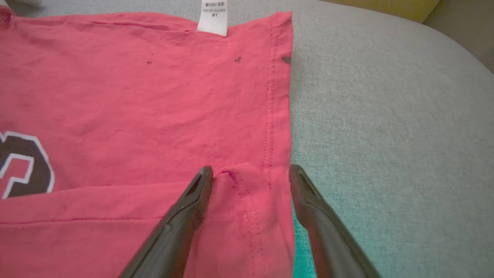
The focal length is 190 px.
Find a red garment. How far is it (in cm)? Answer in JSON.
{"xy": [143, 99], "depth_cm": 13.3}
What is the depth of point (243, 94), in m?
0.14
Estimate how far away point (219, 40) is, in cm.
16.7
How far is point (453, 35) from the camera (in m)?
0.37
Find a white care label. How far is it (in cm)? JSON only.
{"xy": [213, 20], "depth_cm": 17.0}
